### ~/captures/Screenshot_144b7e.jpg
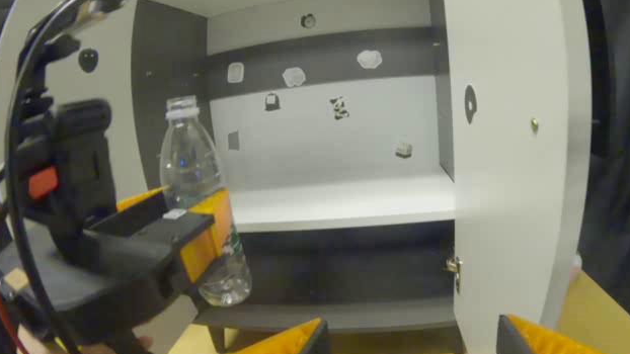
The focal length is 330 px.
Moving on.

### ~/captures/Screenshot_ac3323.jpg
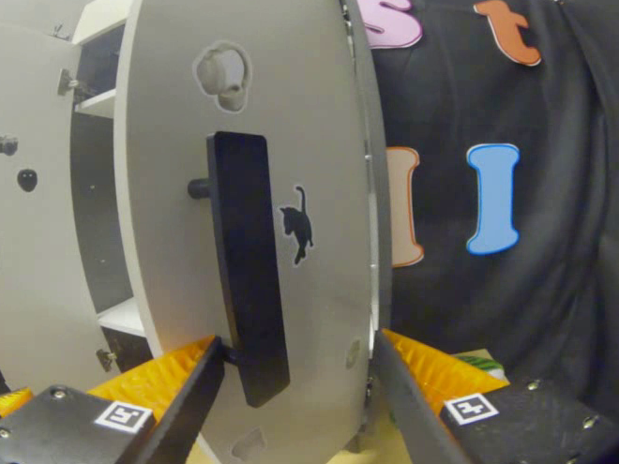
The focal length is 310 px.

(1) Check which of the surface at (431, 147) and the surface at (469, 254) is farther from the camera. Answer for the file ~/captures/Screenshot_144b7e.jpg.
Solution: The surface at (431, 147)
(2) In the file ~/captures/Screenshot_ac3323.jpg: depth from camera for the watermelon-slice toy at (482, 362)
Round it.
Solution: 53 centimetres
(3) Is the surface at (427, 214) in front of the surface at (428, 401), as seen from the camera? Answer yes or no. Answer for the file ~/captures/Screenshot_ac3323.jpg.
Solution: No
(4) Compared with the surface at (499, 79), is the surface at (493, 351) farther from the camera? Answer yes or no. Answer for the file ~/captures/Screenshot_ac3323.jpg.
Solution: Yes
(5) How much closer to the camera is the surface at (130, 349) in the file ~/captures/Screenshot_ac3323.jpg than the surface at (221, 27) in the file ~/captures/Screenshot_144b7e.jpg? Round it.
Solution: 13 centimetres
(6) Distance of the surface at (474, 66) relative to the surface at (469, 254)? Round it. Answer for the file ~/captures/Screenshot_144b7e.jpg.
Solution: 24 centimetres
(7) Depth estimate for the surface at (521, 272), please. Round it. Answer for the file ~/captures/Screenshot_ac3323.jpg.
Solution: 64 centimetres
